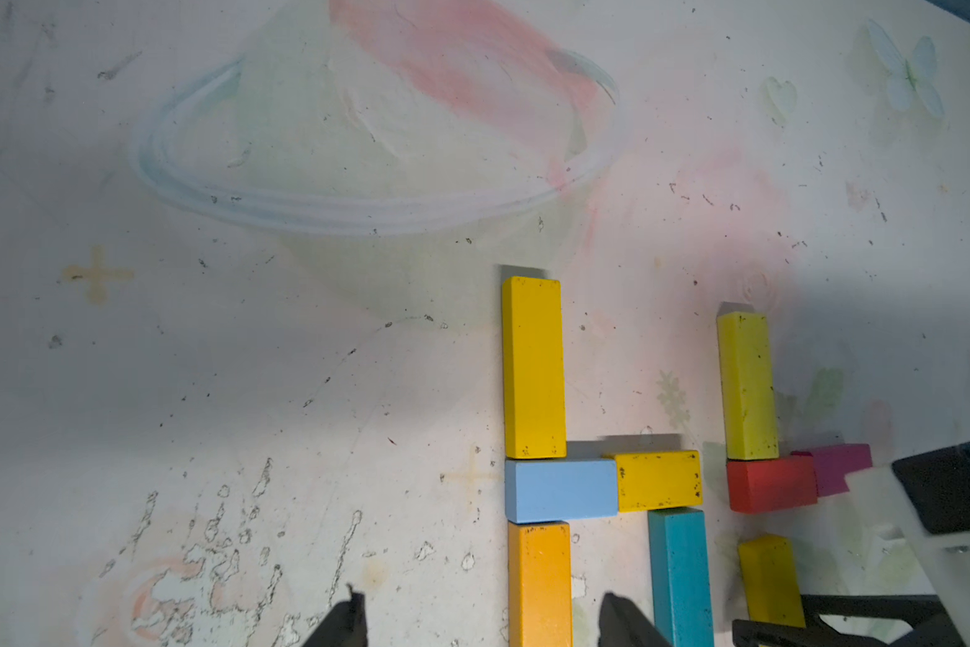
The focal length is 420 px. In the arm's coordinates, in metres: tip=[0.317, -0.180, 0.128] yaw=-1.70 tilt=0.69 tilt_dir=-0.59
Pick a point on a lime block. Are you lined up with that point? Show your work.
Lime block: pixel (745, 387)
Spot straight below the gripper: (402, 509)
Gap right in the picture ≈ 0.211 m
Gap up in the picture ≈ 0.060 m
Picture right, in the arm's axes = (cos(yaw), sin(yaw)) = (cos(-1.70), sin(-1.70)) = (-0.129, -0.992)
Picture up, in the arm's axes = (-sin(yaw), cos(yaw)) = (0.992, -0.129)
Move = gap right * picture right + gap up * picture up = 0.211 * (-0.129, -0.992) + 0.060 * (0.992, -0.129) = (0.032, -0.217) m
Goal = tip + move = (0.317, -0.180) + (0.032, -0.217) = (0.349, -0.397) m
Distance to move = sqrt(0.032^2 + (-0.217)^2) = 0.219 m
Lined up (within 0.02 m)? 0.219 >= 0.02, so no
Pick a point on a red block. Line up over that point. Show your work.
Red block: pixel (770, 484)
Spot straight below the gripper: (402, 509)
Gap right in the picture ≈ 0.225 m
Gap up in the picture ≈ 0.004 m
Picture right, in the arm's axes = (cos(yaw), sin(yaw)) = (cos(-1.70), sin(-1.70)) = (-0.129, -0.992)
Picture up, in the arm's axes = (-sin(yaw), cos(yaw)) = (0.992, -0.129)
Move = gap right * picture right + gap up * picture up = 0.225 * (-0.129, -0.992) + 0.004 * (0.992, -0.129) = (-0.025, -0.224) m
Goal = tip + move = (0.317, -0.180) + (-0.025, -0.224) = (0.292, -0.404) m
Distance to move = sqrt((-0.025)^2 + (-0.224)^2) = 0.225 m
Lined up before the move (within 0.02 m)? 0.225 >= 0.02, so no
